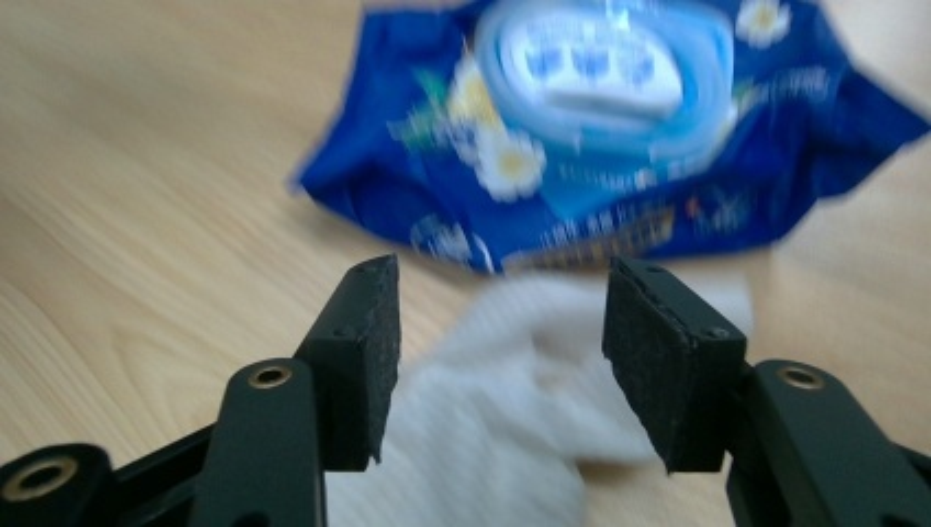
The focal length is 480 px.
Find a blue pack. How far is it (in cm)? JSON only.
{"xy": [593, 132], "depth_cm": 17.2}
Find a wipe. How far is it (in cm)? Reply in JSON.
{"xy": [517, 438], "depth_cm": 13.8}
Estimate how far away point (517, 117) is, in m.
0.169
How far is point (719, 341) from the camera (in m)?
0.067
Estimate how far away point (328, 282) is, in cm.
17.4
